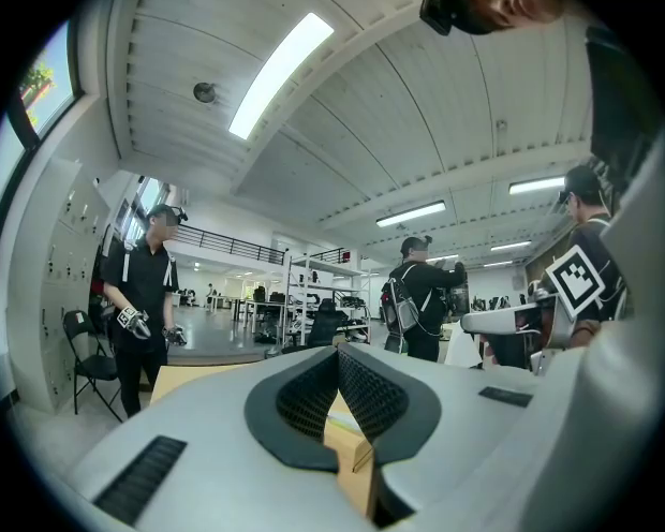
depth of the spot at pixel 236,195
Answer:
About 2267 mm from the camera.
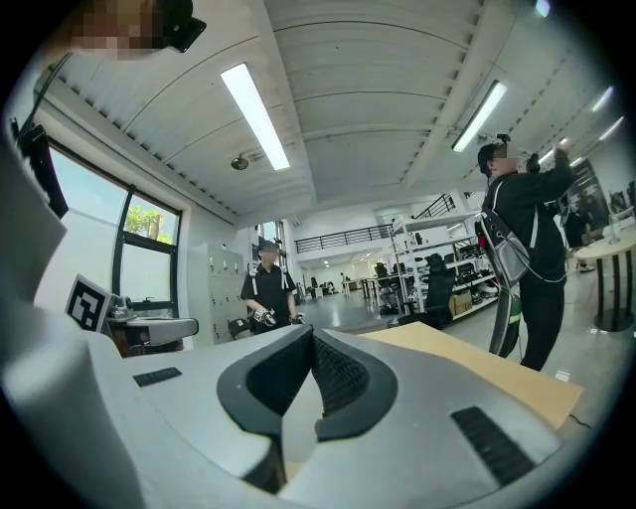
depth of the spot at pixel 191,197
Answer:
About 1924 mm from the camera.
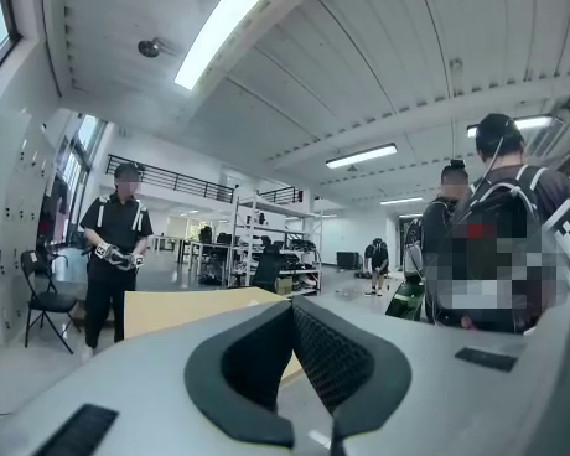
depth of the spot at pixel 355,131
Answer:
About 2410 mm from the camera.
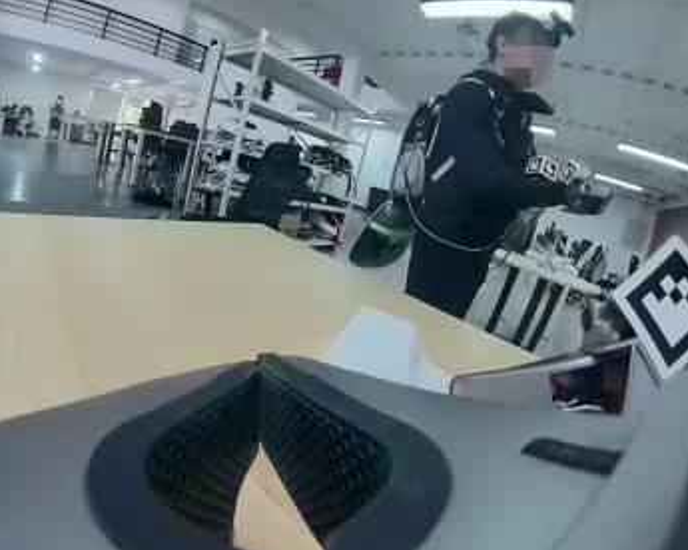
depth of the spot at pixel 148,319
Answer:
About 336 mm from the camera.
